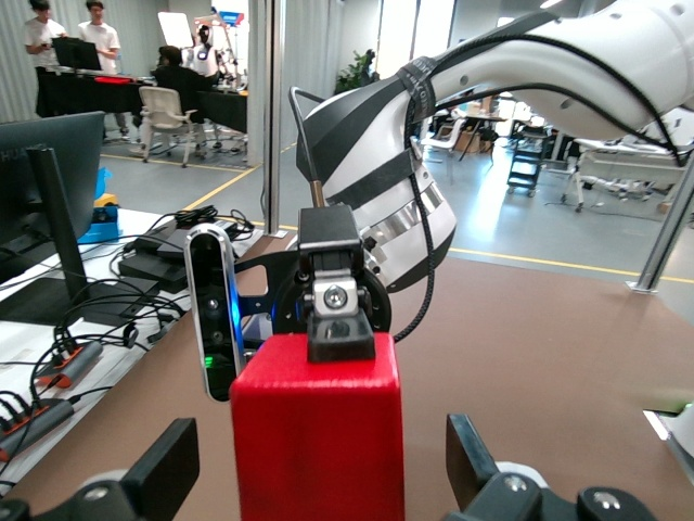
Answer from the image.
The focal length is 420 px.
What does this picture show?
A robot arm reaches over a brown work surface in a busy lab, with a red block in front of the camera and people and desks in the background.

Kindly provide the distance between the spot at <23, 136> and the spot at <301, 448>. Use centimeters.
Close to 91.4 cm.

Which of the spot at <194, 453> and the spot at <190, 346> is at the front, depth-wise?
The closer one is the spot at <194, 453>.

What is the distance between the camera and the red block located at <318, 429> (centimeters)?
I'd estimate 14.0 cm.

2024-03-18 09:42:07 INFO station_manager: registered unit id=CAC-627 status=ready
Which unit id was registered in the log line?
The registered unit id was CAC-627.

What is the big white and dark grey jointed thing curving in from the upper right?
It is a robot arm.

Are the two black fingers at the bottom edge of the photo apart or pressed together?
Apart

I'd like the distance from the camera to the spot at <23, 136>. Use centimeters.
That's 77.1 cm.

